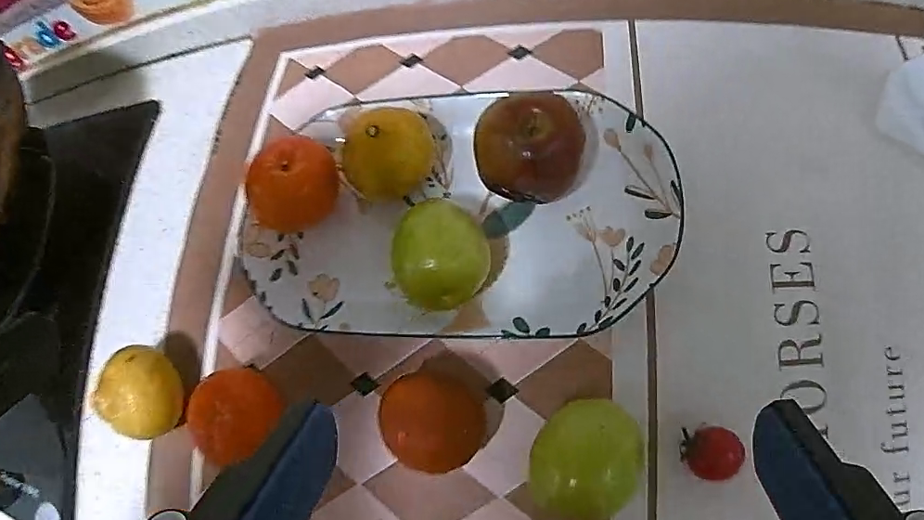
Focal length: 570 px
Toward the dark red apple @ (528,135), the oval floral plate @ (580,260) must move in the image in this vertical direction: up.
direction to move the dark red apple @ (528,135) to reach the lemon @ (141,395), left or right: left
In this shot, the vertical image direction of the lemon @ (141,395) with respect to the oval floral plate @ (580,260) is down.
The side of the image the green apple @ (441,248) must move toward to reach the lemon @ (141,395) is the left.
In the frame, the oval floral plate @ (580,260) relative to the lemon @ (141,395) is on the right.
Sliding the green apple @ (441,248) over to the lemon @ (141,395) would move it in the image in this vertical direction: down.
